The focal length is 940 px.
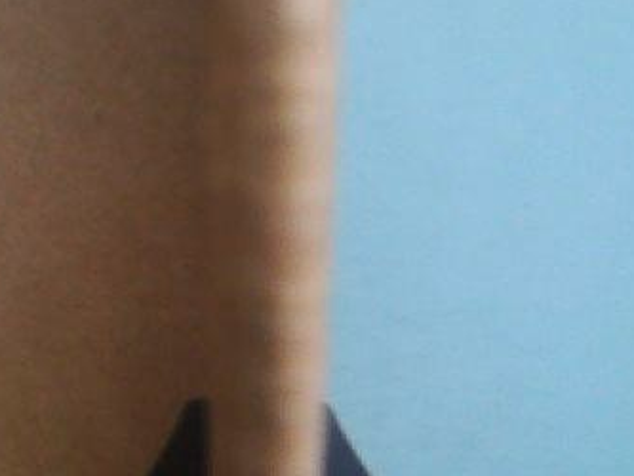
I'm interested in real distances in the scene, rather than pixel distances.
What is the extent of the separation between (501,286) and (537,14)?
0.10 m

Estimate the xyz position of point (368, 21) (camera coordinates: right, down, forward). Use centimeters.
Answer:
(1.7, -7.4, 32.3)

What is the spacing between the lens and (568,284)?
1.092ft

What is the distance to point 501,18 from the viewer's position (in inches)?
13.07

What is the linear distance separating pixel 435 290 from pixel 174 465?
231 mm

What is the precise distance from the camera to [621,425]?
0.33m

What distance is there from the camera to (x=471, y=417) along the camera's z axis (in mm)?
323

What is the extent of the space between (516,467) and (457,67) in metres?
0.14

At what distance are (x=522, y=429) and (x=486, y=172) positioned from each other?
0.09m

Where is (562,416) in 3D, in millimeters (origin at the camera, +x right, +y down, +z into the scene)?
(83, 61, 330)

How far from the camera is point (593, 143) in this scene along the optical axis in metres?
0.34

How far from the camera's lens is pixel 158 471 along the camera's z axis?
98 millimetres

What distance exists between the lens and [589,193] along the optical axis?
33.6 centimetres

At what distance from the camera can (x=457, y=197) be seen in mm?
326

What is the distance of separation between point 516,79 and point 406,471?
139 millimetres

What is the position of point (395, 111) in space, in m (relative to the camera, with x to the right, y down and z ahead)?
(0.026, -0.043, 0.323)

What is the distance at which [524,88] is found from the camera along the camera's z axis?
333mm
